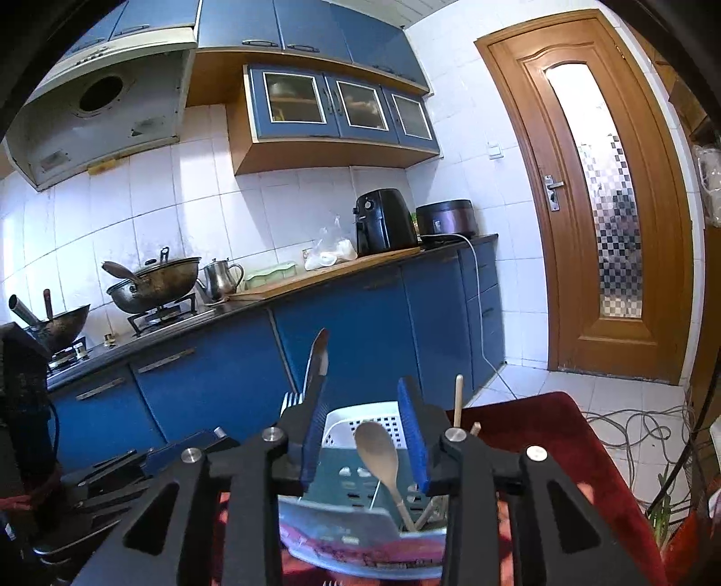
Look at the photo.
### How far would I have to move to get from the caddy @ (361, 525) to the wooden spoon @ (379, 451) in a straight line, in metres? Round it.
0.06 metres

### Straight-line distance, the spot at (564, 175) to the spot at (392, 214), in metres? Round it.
0.88 metres

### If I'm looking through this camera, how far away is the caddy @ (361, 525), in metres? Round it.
0.15 metres

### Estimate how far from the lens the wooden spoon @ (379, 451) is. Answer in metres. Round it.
0.19 metres

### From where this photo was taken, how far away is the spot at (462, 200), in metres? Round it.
1.23 metres

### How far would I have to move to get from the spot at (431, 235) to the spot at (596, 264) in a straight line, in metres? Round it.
0.87 metres

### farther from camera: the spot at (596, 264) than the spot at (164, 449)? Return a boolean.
true

